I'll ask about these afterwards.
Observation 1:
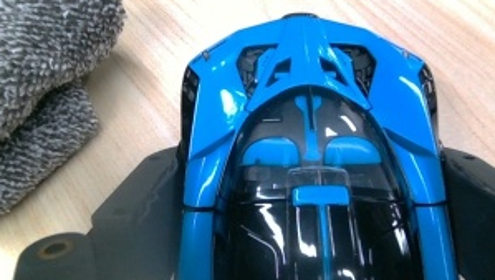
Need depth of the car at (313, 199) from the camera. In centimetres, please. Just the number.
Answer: 7.1
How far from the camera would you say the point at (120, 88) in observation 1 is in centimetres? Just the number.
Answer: 13.5
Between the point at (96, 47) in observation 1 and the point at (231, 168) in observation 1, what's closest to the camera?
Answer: point at (231, 168) in observation 1
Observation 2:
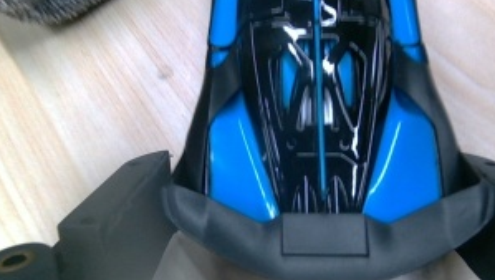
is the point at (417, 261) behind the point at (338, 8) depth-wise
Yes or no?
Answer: No.
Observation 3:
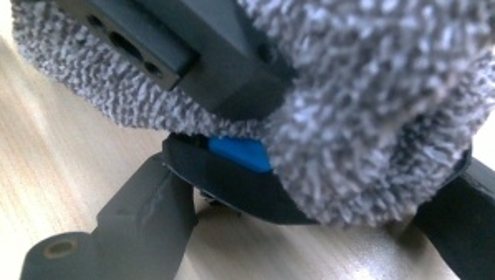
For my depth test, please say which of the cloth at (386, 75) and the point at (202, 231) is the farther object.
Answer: point at (202, 231)
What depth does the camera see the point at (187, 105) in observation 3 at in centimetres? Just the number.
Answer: 6.7
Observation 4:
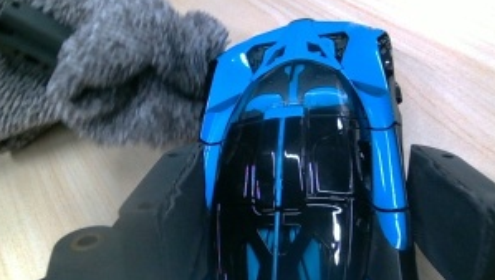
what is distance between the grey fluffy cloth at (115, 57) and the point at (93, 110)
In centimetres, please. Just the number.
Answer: 1.9
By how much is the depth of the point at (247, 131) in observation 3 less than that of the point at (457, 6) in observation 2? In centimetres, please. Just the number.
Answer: 6.5
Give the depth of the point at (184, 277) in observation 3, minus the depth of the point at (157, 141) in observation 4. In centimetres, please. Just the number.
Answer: -3.3
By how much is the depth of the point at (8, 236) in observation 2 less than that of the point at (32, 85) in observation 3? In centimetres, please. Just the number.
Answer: 2.4
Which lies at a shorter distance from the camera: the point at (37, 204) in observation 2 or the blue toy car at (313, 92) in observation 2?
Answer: blue toy car at (313, 92) in observation 2
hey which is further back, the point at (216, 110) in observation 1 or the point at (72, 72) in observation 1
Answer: point at (72, 72) in observation 1
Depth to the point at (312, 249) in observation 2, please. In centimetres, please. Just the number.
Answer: 6.5
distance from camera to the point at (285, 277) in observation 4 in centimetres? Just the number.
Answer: 7.9
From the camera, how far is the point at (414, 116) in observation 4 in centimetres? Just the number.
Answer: 12.7
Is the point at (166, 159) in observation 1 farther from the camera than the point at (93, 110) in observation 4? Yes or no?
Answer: No.
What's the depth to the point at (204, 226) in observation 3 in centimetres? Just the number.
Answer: 10.7
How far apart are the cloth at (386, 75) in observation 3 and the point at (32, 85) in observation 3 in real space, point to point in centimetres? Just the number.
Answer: 14.2
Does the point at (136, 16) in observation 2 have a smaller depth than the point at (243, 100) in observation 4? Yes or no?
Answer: No.
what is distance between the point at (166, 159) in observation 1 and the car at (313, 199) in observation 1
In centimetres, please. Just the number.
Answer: 3.7
